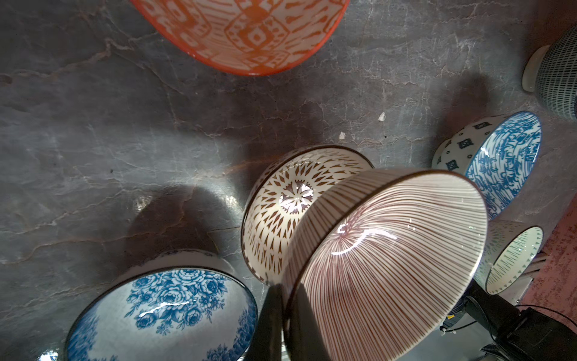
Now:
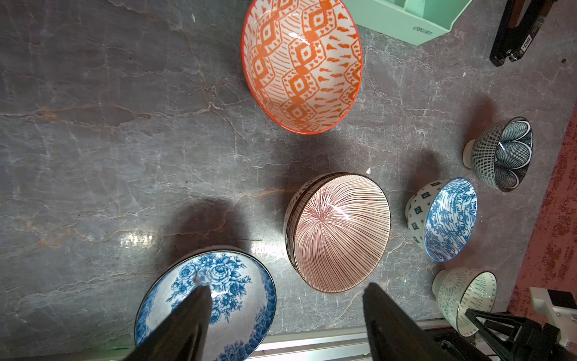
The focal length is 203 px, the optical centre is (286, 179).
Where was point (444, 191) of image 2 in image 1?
[493, 134]
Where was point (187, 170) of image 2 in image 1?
[107, 154]
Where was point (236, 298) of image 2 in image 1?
[217, 296]
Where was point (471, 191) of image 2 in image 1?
[535, 129]
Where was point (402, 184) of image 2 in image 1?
[430, 128]
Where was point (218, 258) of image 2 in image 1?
hidden
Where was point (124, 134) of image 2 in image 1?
out of view
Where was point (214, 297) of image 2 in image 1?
[189, 298]
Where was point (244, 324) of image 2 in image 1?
[229, 324]
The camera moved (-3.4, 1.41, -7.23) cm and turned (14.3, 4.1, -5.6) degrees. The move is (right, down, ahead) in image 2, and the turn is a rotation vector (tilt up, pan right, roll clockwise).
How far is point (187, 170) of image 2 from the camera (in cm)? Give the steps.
Same point in image 1: (107, 154)
Lens distortion: small
With the camera's turn undone = (107, 154) rotated by (-14.3, -4.1, 5.6) degrees = (83, 186)
Shift in x = 83 − 187 = -104 px
Pixels from centre = 83 − 286 = -203 px
Depth = (focal length × move right − pixels from centre × move ahead) / shift = (203 × (-3.4) − (-203) × (-7.23)) / (-104) = (-690.2 − 1467.69) / (-104) = -2157.89 / (-104) = 20.7 cm
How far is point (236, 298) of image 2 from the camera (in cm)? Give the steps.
Same point in image 1: (217, 296)
Lens distortion: small, but non-square pixels can throw off triangulation
Estimated depth ≈ 22.8 cm
